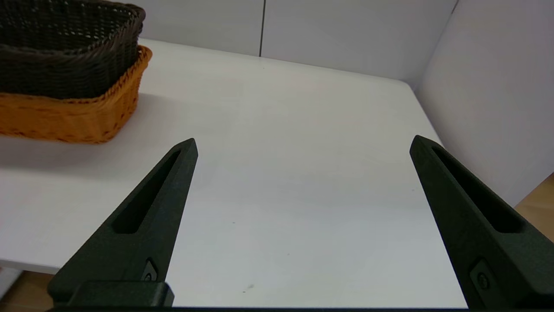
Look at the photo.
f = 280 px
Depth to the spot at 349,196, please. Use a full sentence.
The range from the camera to the spot at 349,196 is 36.8 cm.
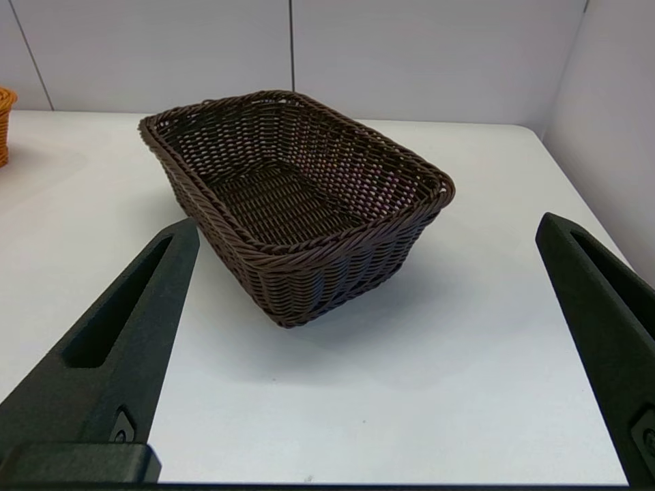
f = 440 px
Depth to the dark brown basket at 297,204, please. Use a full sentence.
The range from the camera to the dark brown basket at 297,204 is 48.5 cm.
